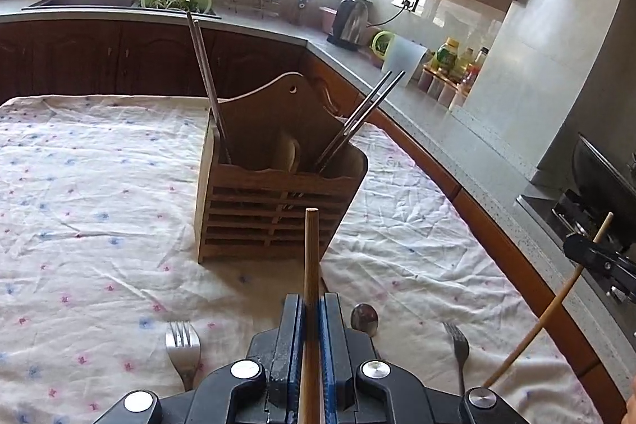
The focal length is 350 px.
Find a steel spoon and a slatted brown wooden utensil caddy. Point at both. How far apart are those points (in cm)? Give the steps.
Steel spoon: pixel (365, 318), depth: about 33.3 cm
Slatted brown wooden utensil caddy: pixel (268, 207), depth: about 32.1 cm
Difference across the image: about 14.4 cm
Depth difference = 33.3 - 32.1 = 1.2 cm
Total distance = sqrt(difference across the image^2 + depth difference^2) = sqrt(14.4^2 + 1.2^2) = 14.4 cm
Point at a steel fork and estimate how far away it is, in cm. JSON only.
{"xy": [182, 345], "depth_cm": 25.3}
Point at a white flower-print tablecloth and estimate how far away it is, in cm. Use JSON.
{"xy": [44, 241], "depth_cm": 27.9}
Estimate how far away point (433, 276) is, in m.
0.44
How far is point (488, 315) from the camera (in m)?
0.41
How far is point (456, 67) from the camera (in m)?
1.23
